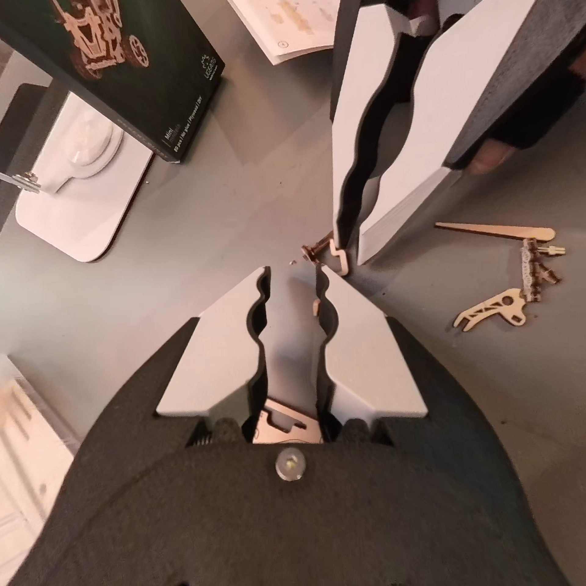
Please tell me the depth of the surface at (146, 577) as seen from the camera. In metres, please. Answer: ~0.04 metres
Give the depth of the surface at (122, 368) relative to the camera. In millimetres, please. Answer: ~198 millimetres
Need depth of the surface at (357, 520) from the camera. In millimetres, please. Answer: ~42 millimetres
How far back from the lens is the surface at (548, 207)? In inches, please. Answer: ~5 inches
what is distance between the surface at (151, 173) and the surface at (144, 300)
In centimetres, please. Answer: ~12 centimetres
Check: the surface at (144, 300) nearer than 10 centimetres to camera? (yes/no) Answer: no
